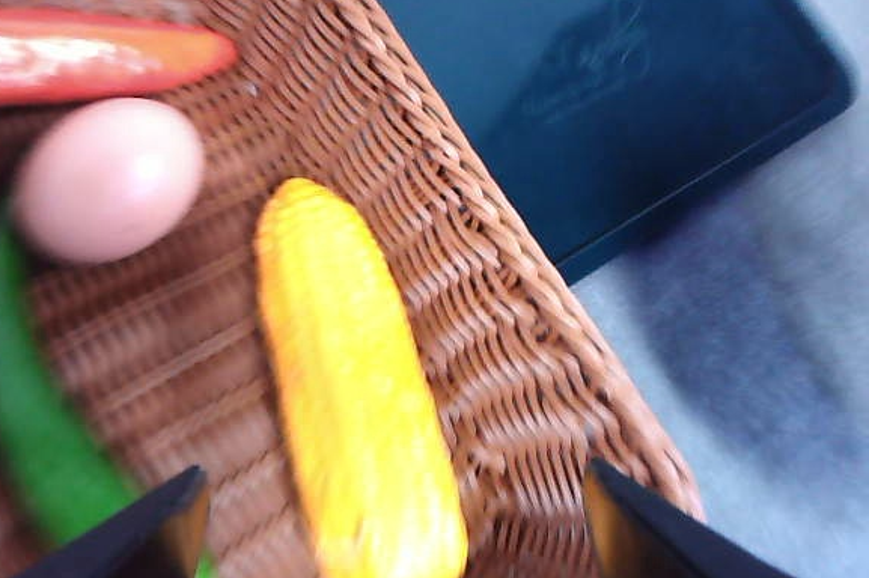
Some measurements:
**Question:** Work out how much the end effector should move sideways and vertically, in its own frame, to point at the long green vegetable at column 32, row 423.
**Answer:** left by 103 millimetres and down by 24 millimetres

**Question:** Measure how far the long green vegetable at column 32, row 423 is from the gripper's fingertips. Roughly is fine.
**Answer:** 124 millimetres

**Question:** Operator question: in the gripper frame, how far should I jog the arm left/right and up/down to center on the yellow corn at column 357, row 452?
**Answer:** left by 13 millimetres and down by 33 millimetres

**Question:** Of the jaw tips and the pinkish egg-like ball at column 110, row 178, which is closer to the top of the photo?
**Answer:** the pinkish egg-like ball at column 110, row 178

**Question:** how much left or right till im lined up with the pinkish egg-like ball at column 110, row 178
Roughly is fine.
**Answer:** left by 89 millimetres

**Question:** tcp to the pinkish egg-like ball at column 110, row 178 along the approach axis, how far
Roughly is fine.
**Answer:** 106 millimetres

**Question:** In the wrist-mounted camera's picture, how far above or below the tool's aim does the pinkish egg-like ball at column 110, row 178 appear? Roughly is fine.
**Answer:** up by 37 millimetres

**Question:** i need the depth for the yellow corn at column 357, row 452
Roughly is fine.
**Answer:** 194 millimetres

